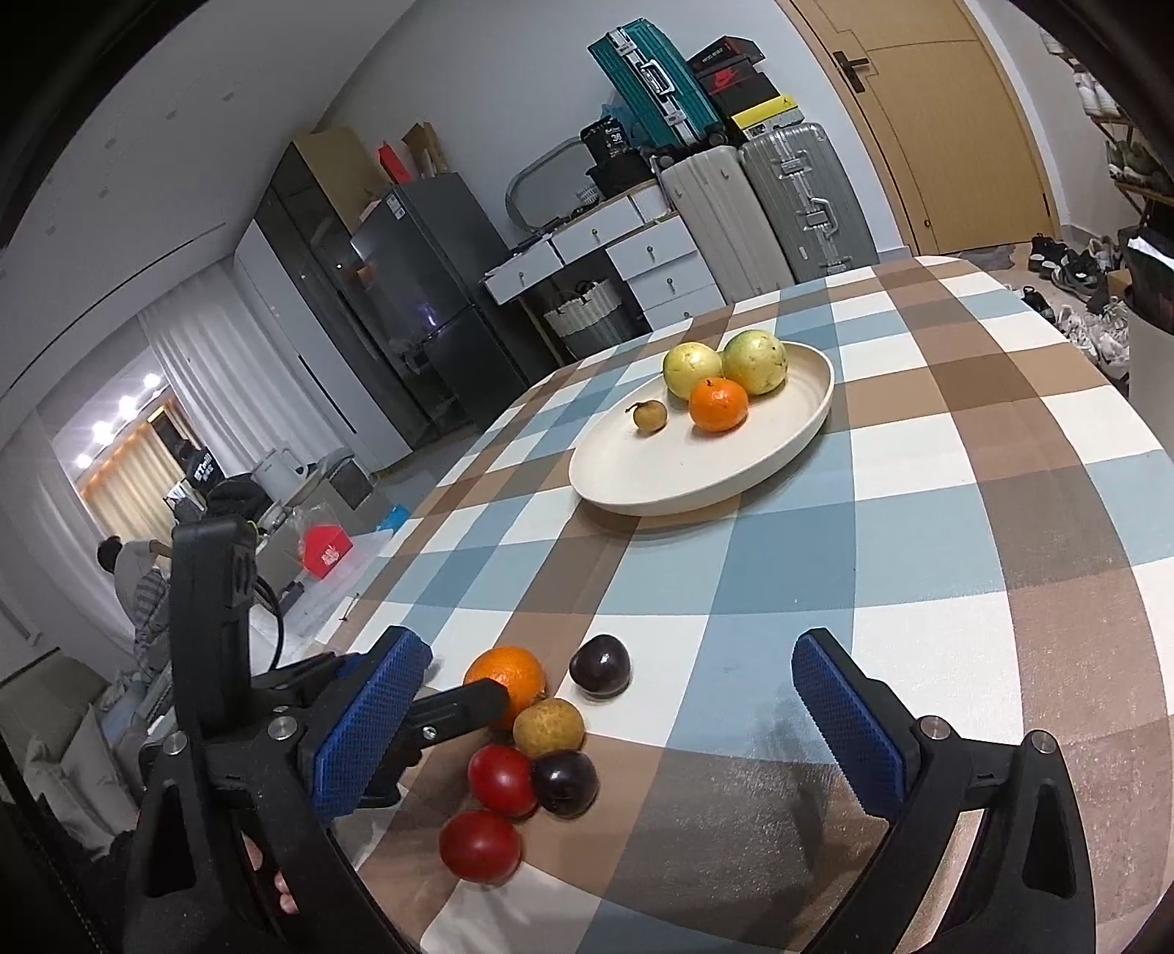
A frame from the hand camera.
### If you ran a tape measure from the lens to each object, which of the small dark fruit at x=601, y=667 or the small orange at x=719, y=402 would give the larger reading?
the small orange

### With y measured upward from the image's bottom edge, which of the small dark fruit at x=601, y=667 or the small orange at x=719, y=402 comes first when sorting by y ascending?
the small dark fruit

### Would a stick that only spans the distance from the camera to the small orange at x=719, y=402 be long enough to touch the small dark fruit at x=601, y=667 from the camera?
yes

